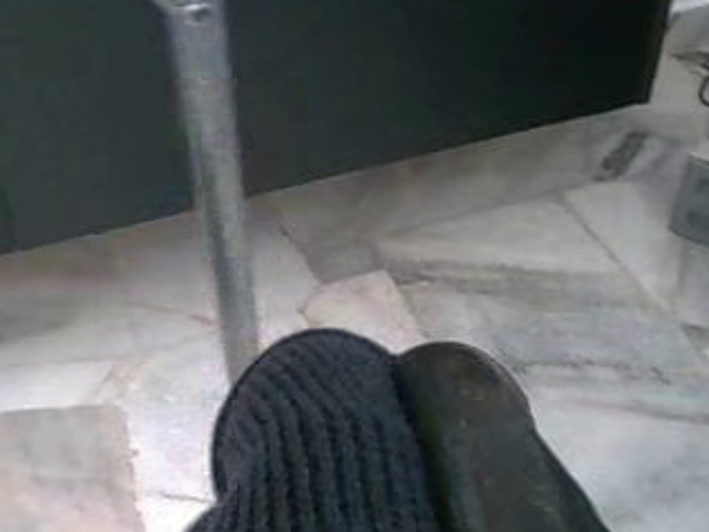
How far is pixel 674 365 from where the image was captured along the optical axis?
1.107m

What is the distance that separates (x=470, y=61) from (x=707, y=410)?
0.465m

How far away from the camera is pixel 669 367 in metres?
1.104

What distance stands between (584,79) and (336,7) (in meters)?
0.319

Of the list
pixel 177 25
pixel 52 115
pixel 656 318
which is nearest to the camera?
pixel 177 25

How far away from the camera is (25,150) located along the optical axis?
899 millimetres

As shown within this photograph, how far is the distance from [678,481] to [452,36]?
20.41 inches

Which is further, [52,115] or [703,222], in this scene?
[703,222]

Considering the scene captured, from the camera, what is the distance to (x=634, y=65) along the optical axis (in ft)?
3.551

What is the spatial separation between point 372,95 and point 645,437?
18.65 inches

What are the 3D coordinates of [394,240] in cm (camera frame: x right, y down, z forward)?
(5.4, -3.5, 130.6)

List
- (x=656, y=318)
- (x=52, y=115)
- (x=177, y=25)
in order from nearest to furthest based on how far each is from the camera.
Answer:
(x=177, y=25)
(x=52, y=115)
(x=656, y=318)

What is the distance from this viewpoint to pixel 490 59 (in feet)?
3.316

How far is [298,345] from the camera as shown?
0.278 ft

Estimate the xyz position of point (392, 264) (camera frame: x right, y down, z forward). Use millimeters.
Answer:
(49, -1, 1266)

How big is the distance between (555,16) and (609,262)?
37.3cm

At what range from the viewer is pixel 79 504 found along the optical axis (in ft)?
3.199

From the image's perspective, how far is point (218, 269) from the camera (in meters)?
0.450

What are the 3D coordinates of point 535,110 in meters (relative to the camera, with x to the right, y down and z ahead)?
(0.201, -0.174, 1.076)

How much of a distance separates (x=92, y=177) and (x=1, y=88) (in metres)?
0.135

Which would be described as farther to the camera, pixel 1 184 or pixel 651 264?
pixel 651 264

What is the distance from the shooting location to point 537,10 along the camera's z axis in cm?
99.3
